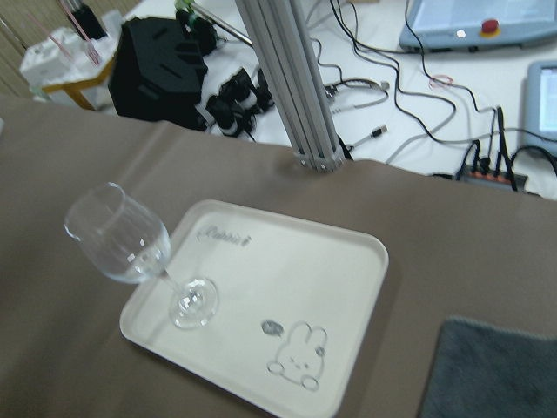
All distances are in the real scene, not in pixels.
Prompt: Quick check: how far is pixel (15, 293) from pixel (127, 287)?
Response: ~20.0 cm

Prompt: which one closer to camera, pixel (375, 279) or pixel (157, 98)?
Response: Pixel (375, 279) is closer to the camera.

Prompt: the depth at pixel (496, 352)?
Response: It's roughly 36.3 cm from the lens.

Prompt: What depth does the camera see pixel (15, 293) at?
Response: It's 59.9 cm away.

Prompt: Give the depth of pixel (127, 287) relative to the camera.
Response: It's 54.1 cm away.

